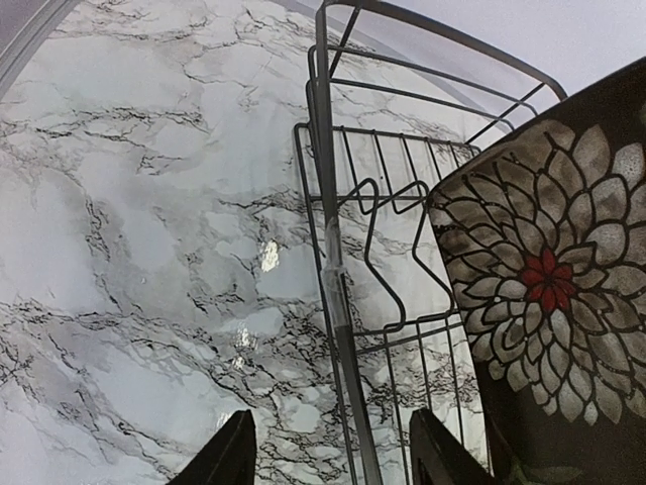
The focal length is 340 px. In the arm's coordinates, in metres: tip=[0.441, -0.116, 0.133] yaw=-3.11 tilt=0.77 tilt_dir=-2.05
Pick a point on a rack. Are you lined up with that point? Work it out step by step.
Rack: pixel (394, 325)
Where the gripper would land if lowered vertically: (250, 375)
Gap right in the picture ≈ 0.109 m
Gap up in the picture ≈ 0.032 m
Picture right, in the arm's axes = (cos(yaw), sin(yaw)) = (cos(-3.11), sin(-3.11)) = (-1.000, -0.032)
Picture up, in the arm's axes = (-sin(yaw), cos(yaw)) = (0.032, -1.000)
Move = gap right * picture right + gap up * picture up = 0.109 * (-1.000, -0.032) + 0.032 * (0.032, -1.000) = (-0.108, -0.035) m
New position = tip + move = (0.441, -0.116) + (-0.108, -0.035) = (0.333, -0.151) m
Length of the move = sqrt((-0.108)^2 + (-0.035)^2) = 0.114 m
Lined up (within 0.02 m)? 0.114 >= 0.02, so no
